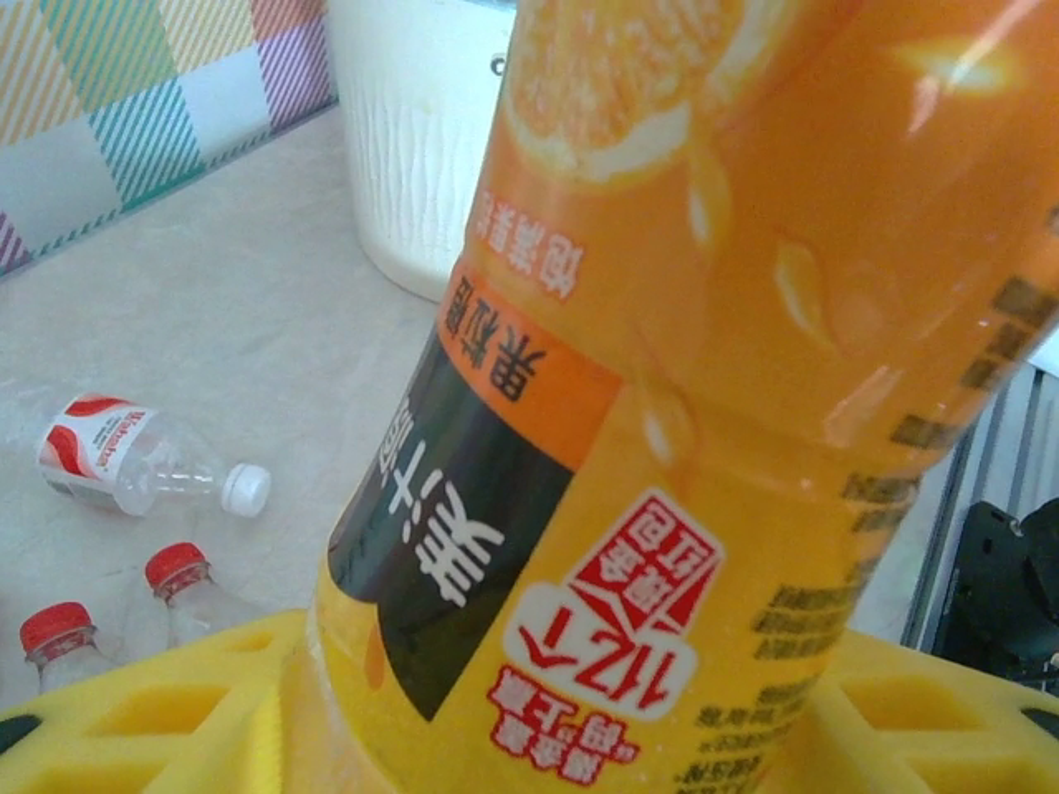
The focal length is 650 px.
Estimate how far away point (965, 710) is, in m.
0.065
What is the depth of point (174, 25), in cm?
53.3
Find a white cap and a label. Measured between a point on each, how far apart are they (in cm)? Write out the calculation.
White cap: at (244, 495), depth ~ 39.5 cm
Label: at (93, 434), depth ~ 37.8 cm
Offset in the image plane ~ 9.1 cm
Depth offset = 39.5 - 37.8 = 1.7 cm
Total distance = sqrt(offset in the image plane**2 + depth offset**2) = sqrt(9.1**2 + 1.7**2) = 9.3 cm
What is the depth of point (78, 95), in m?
0.500
